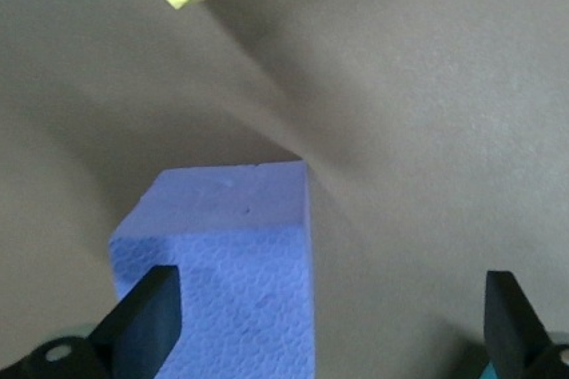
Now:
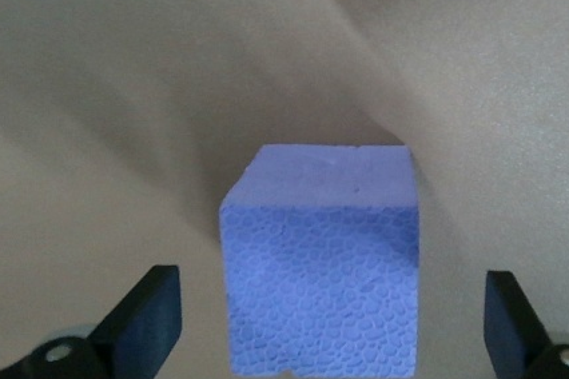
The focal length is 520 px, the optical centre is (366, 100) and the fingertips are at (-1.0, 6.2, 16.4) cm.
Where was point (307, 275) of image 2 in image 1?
[202, 298]
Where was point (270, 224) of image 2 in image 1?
[160, 253]
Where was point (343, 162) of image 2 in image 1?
[240, 182]
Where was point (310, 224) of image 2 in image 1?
[200, 250]
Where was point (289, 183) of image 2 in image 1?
[182, 209]
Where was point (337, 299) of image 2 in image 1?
[233, 318]
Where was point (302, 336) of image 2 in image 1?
[202, 357]
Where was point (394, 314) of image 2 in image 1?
[289, 326]
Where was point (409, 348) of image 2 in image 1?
[306, 357]
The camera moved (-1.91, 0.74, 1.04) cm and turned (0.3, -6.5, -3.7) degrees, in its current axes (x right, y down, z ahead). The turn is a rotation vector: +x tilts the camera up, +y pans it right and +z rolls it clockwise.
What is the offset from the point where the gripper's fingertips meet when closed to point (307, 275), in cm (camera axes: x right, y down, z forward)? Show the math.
Same point in image 1: (202, 298)
Lens distortion: small
Without the rotation = (202, 298) rotated by (-0.3, 6.5, 3.7) degrees = (253, 286)
Shift in x = 253 - 307 = -54 px
Pixels from centre = 253 - 366 = -113 px
Depth = (focal length * move right - pixels from centre * move ahead) / shift = (520 * (-1.91) - (-113) * 1.04) / (-54) = (-993.2 - (-117.52)) / (-54) = -875.68 / (-54) = 16.2 cm
Right of the camera = (x - centre x) * depth / focal length = (307 - 366) * 16.2 / 520 = -1.8 cm
Down from the camera = (y - centre y) * depth / focal length = (275 - 100) * 16.2 / 520 = 5.5 cm
Offset = (right, down, depth) - fingertips = (-1.8, 5.5, 16.2) - (-1.0, 6.2, 16.4) = (-0.8, -0.7, -0.2) cm
Is that point where the fingertips would close? yes
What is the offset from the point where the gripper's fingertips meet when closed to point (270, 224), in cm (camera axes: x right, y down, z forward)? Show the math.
Same point in image 1: (160, 253)
Lens distortion: small
Without the rotation = (160, 253) rotated by (-0.3, 6.5, 3.7) degrees = (216, 239)
Shift in x = 216 - 270 = -54 px
Pixels from centre = 216 - 366 = -150 px
Depth = (focal length * move right - pixels from centre * move ahead) / shift = (520 * (-1.91) - (-150) * 1.04) / (-54) = (-993.2 - (-156)) / (-54) = -837.2 / (-54) = 15.5 cm
Right of the camera = (x - centre x) * depth / focal length = (270 - 366) * 15.5 / 520 = -2.9 cm
Down from the camera = (y - centre y) * depth / focal length = (224 - 100) * 15.5 / 520 = 3.7 cm
Offset = (right, down, depth) - fingertips = (-2.9, 3.7, 15.5) - (-1.0, 6.2, 16.4) = (-1.9, -2.5, -0.9) cm
Is that point where the fingertips would close? no
